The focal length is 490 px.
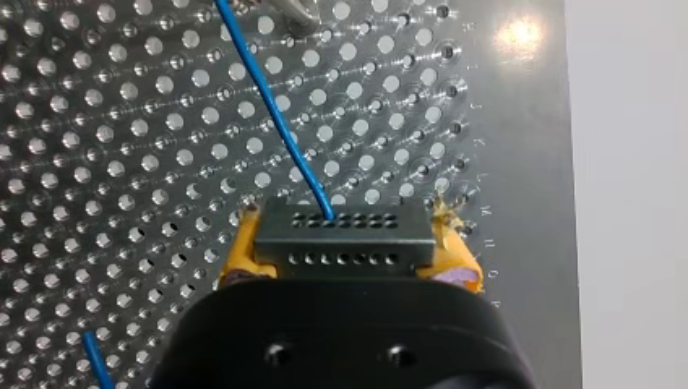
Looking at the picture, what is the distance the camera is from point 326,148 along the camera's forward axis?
27.7 centimetres

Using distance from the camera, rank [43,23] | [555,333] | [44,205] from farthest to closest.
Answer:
[555,333] > [44,205] > [43,23]

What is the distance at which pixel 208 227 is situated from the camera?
292 millimetres

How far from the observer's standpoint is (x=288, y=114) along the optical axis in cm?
27.2

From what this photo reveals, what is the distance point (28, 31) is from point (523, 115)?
271 mm

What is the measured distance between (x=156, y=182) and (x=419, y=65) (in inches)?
6.40

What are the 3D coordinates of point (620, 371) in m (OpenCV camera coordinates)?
(0.181, 0.108, 0.324)

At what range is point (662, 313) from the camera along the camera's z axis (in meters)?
0.313

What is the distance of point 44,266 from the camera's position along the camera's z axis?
299mm

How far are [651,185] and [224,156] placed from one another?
0.250 m

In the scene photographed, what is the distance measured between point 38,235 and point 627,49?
1.158 feet

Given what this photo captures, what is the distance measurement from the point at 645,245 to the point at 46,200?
0.359 meters

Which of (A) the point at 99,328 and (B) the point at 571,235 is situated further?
(A) the point at 99,328

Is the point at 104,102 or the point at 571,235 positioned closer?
the point at 104,102

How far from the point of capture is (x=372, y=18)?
25.7cm

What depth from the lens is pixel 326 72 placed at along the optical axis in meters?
0.265

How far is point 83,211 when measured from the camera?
289 mm

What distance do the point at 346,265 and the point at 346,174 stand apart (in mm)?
158

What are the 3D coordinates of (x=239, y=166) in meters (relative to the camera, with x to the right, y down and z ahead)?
(-0.062, -0.024, 0.282)

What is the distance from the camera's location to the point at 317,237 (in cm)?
12.4

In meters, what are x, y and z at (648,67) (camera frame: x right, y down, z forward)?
(0.166, -0.078, 0.269)

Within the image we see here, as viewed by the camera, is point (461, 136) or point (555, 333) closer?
point (461, 136)

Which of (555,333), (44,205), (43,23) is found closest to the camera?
(43,23)
